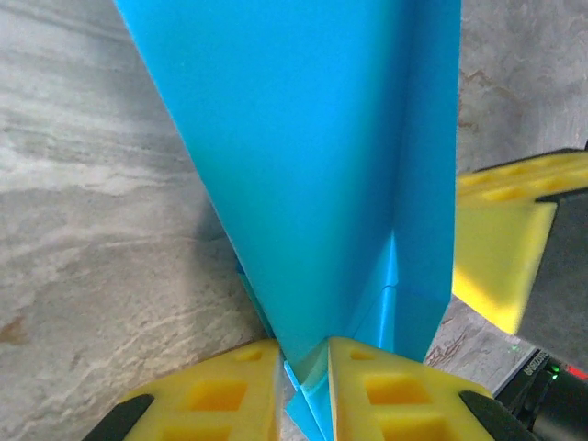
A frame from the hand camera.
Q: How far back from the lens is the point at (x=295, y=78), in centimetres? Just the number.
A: 7.4
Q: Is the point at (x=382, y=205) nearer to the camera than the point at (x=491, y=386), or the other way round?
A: point at (x=382, y=205)
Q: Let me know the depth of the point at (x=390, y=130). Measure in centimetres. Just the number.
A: 9.4
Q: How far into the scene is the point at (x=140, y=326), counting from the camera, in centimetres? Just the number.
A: 7.0
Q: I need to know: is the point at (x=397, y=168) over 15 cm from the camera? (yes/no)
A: no
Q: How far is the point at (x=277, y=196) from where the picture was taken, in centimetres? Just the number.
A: 7.9
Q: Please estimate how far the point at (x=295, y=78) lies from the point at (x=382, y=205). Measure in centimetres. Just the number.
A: 4.3
